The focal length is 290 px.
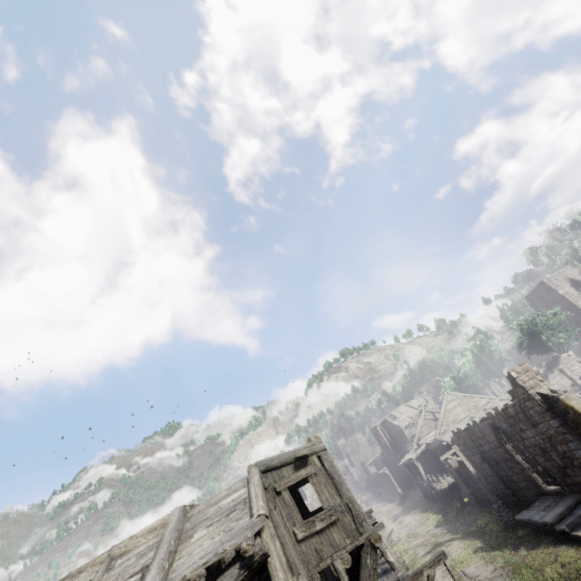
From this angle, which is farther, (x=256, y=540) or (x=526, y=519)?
(x=526, y=519)

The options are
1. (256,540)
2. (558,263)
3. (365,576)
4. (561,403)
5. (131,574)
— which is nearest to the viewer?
(256,540)

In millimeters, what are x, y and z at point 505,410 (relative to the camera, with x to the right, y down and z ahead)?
(12576, 7046, 17016)

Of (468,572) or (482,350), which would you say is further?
(482,350)

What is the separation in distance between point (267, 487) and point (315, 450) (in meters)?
1.84

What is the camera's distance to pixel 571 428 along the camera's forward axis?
13562mm

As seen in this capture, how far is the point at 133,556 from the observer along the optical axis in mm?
7969

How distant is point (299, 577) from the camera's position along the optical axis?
7473 mm

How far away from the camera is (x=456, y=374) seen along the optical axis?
4419 cm

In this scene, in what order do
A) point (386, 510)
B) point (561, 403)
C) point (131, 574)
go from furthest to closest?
1. point (386, 510)
2. point (561, 403)
3. point (131, 574)

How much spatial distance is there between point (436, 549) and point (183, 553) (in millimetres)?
22167

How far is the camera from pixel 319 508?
40.2 feet

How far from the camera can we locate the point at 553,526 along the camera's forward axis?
1409 centimetres

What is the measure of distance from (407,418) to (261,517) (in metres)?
49.3

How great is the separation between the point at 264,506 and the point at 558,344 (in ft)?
125

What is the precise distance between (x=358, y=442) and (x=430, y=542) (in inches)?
2371

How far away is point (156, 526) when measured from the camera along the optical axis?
343 inches

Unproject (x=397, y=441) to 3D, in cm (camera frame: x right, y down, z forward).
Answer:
(1902, 2696, 5181)

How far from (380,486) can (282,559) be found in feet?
230

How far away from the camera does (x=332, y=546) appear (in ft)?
27.1

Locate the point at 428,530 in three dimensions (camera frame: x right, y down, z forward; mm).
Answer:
(11854, 20561, 24875)

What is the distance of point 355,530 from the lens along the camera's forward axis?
841 centimetres

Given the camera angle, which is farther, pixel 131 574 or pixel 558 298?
pixel 558 298
